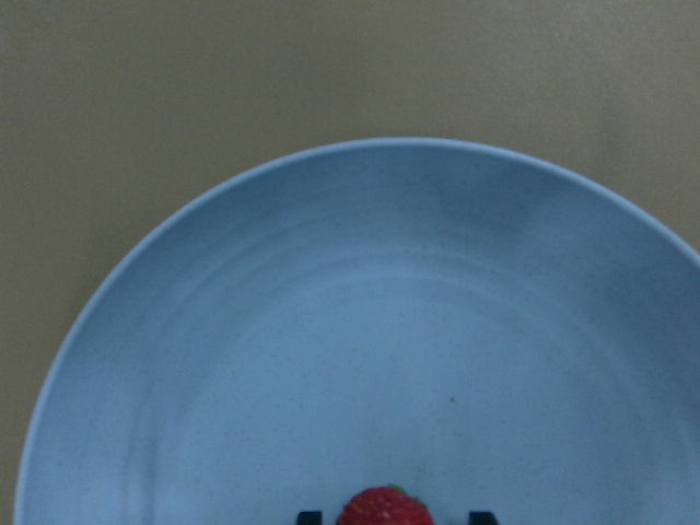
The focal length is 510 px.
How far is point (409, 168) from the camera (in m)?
0.151
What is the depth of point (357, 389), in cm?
16.6
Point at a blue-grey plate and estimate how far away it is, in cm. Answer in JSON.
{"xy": [448, 319], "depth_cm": 16.5}
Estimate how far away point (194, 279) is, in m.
0.160
